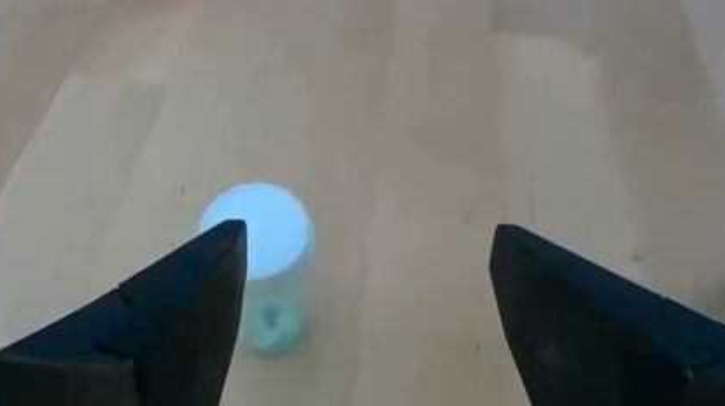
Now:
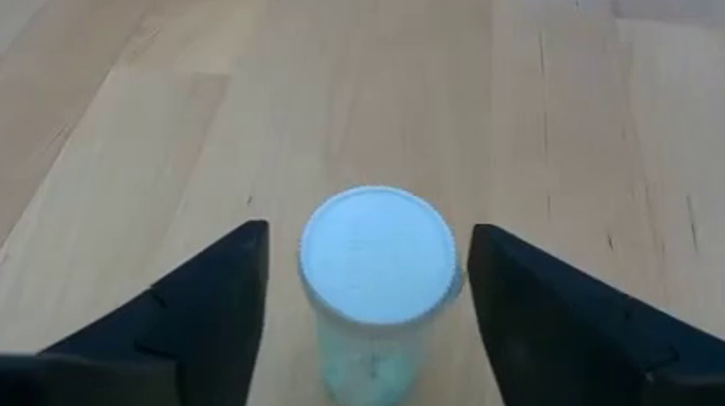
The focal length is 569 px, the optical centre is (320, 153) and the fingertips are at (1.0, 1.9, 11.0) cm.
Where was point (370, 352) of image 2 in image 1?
[267, 305]
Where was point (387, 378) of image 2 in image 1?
[284, 326]
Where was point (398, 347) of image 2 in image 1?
[288, 300]
